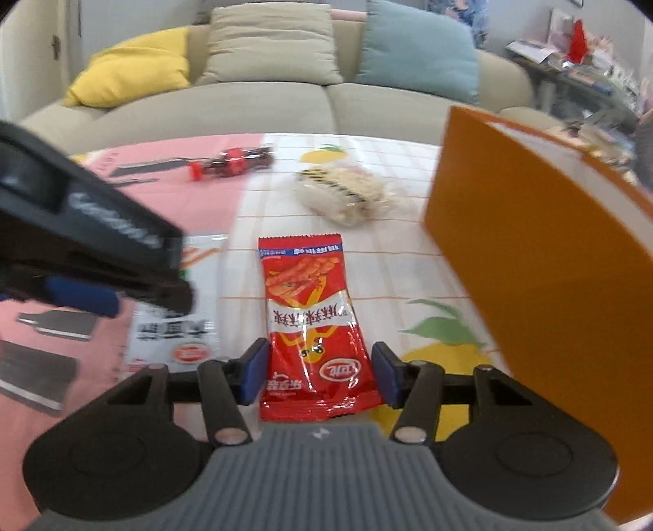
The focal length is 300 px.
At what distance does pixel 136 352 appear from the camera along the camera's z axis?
0.504 feet

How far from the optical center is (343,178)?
0.906 ft

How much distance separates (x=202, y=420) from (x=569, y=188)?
0.709 feet

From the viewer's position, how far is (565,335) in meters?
0.119

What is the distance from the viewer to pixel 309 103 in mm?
613

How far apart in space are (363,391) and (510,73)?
1.466 meters

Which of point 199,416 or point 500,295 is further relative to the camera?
point 500,295

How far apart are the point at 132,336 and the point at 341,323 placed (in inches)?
5.11

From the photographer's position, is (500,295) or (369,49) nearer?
(500,295)

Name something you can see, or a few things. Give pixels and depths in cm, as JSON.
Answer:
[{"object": "beige sofa", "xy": [261, 102], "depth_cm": 57.5}, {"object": "red packet", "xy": [314, 331], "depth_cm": 14.2}]

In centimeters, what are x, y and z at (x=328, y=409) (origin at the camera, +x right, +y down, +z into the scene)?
(0.2, 5.7, 12.2)

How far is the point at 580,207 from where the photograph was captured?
0.105 meters

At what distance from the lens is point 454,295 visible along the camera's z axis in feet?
0.688

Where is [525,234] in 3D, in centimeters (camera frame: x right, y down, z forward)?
(11.6, -2.4, 14.7)

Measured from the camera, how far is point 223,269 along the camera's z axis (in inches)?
8.34

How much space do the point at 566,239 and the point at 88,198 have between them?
189 millimetres

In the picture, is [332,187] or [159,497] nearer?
[159,497]

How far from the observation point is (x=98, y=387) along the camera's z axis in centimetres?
13.3
